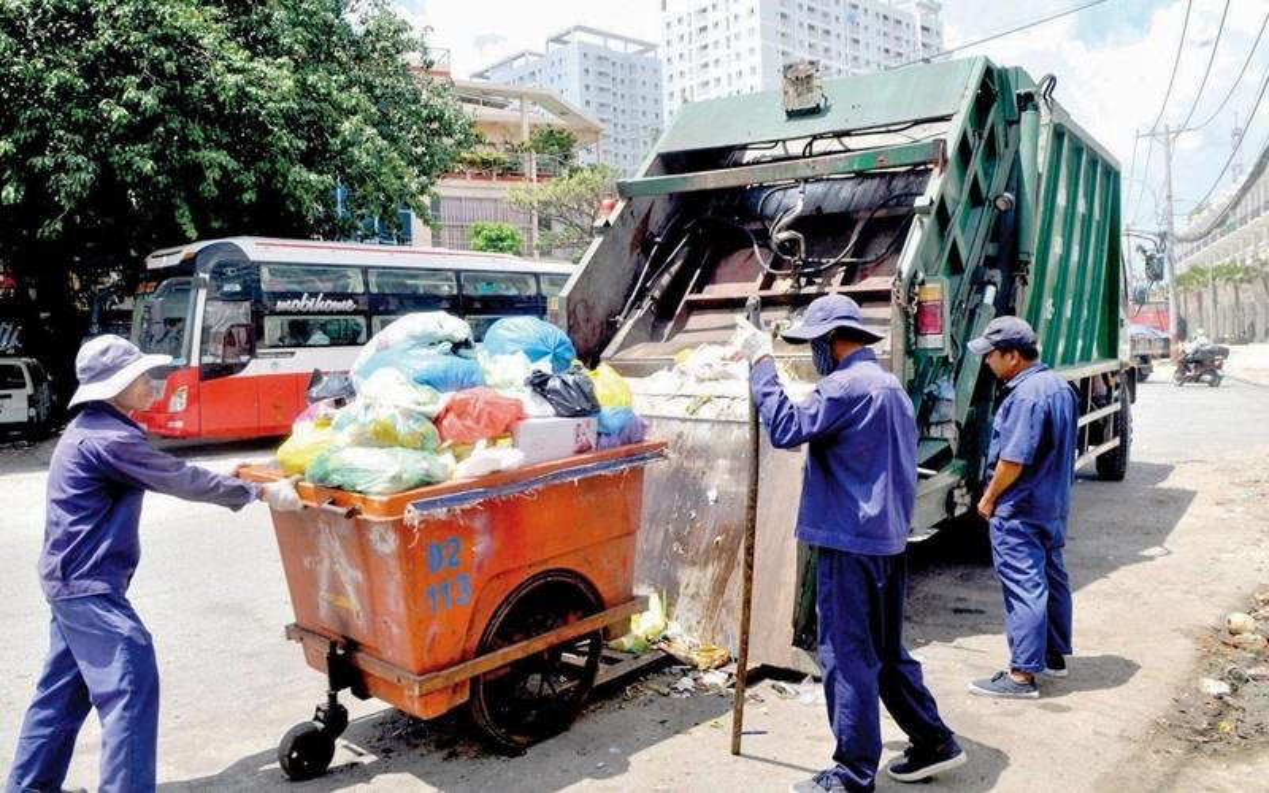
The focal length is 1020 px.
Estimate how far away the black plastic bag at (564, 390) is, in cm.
369.7
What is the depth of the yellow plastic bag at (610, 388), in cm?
410.5
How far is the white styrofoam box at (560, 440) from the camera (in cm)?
355.5
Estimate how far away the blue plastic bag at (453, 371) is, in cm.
358.8
